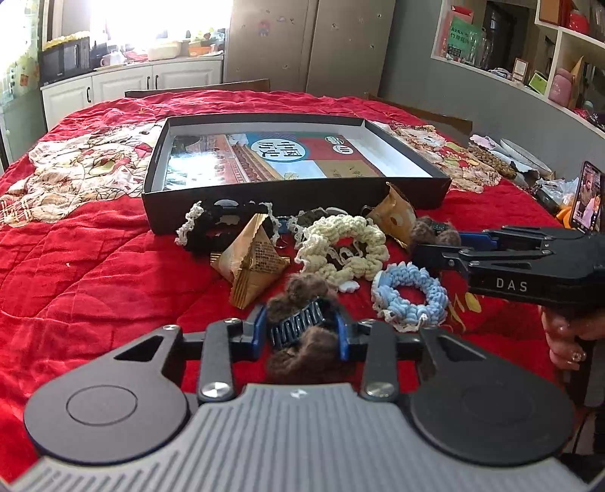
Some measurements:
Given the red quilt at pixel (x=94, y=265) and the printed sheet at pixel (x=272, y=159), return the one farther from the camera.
printed sheet
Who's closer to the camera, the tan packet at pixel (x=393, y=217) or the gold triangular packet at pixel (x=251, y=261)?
gold triangular packet
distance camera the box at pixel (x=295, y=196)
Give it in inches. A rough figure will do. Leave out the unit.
9
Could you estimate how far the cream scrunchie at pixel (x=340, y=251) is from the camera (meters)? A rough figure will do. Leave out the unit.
0.21
